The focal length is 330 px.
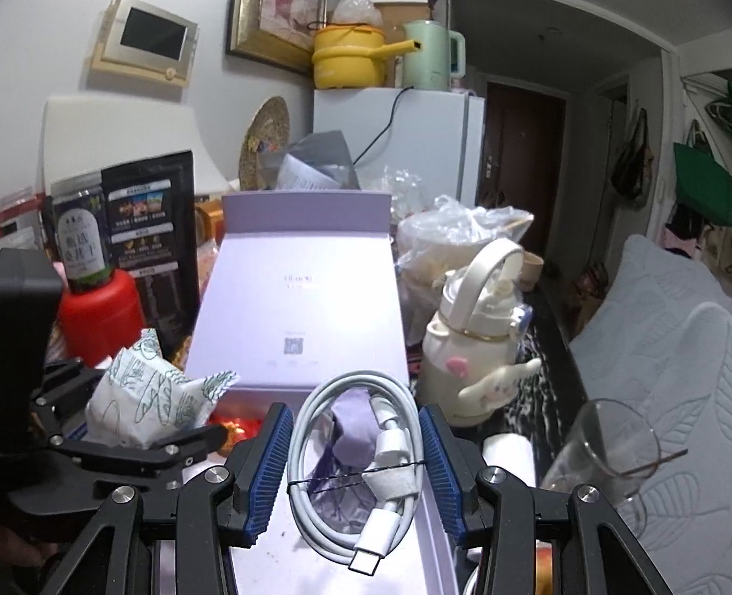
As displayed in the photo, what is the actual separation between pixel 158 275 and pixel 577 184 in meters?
3.547

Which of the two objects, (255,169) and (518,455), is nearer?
(518,455)

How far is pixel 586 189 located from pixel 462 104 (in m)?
2.571

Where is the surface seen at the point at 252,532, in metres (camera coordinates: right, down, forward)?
(-0.026, 0.053, 0.058)

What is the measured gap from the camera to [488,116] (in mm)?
3072

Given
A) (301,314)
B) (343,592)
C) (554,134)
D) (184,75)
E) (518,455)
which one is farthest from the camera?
(554,134)

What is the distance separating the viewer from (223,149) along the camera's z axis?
0.676 metres

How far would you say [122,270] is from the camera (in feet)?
0.962

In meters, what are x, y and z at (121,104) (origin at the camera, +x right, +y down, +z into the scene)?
(-0.408, -0.342, 0.372)

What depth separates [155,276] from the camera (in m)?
0.347

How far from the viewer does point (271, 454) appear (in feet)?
0.284

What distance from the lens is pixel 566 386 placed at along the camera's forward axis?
39.6cm

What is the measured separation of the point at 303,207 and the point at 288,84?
28.92 inches

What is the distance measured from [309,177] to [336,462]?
426 millimetres

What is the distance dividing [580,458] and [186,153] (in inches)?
19.38

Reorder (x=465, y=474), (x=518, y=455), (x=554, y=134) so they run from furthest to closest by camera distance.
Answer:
(x=554, y=134)
(x=518, y=455)
(x=465, y=474)

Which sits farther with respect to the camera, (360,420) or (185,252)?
(185,252)

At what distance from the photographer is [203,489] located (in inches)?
2.44

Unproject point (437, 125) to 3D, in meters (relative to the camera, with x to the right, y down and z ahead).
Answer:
(0.204, -0.489, 0.829)

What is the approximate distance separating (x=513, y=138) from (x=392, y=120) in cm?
298.3

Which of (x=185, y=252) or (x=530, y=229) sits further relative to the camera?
(x=530, y=229)

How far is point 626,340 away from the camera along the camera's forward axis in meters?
0.565

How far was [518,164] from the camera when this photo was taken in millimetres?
3166
